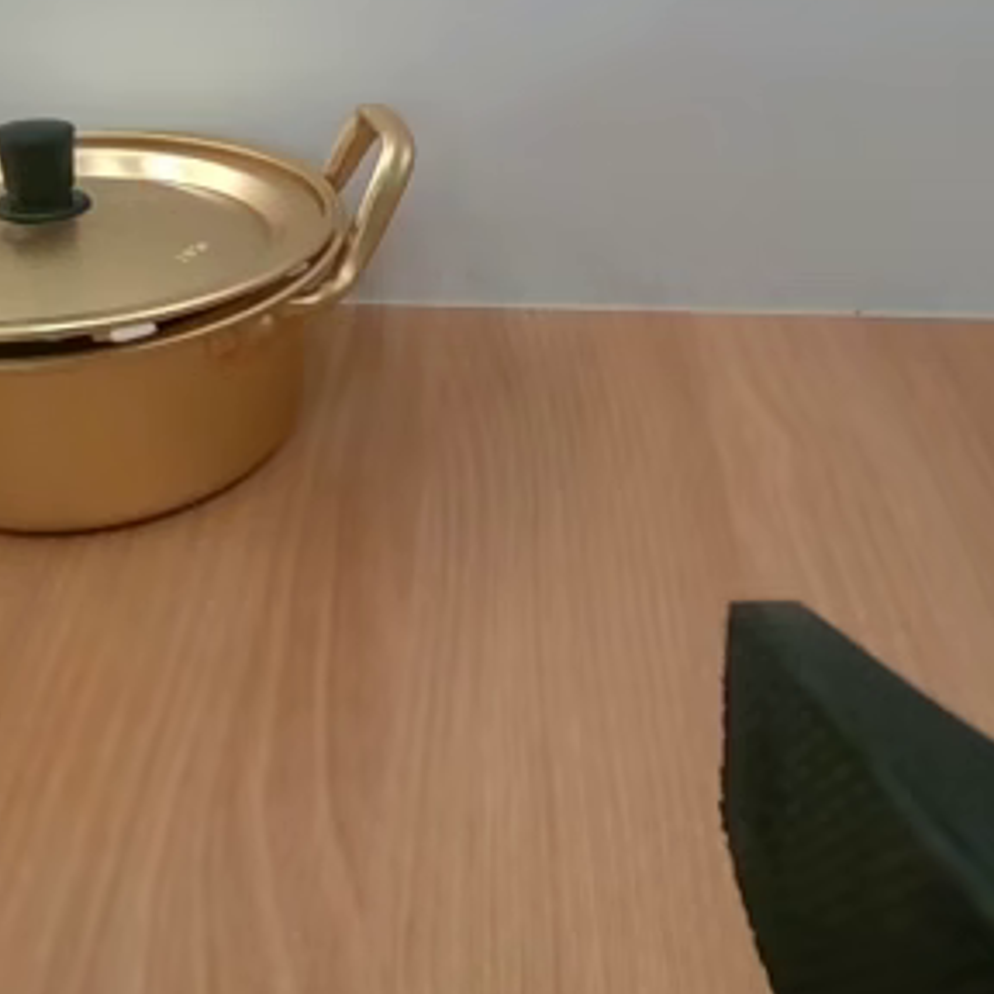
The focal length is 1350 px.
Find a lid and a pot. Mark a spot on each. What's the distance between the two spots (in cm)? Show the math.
Lid: at (43, 236), depth ≈ 37.7 cm
Pot: at (50, 374), depth ≈ 34.0 cm
Offset across the image ≈ 4.0 cm
Depth offset = 37.7 − 34.0 = 3.7 cm
Distance = √(offset across the image² + depth offset²) = √(4.0² + 3.7²) = 5.4 cm
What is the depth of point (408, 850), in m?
0.28
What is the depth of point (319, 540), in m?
0.38
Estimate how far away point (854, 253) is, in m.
0.49
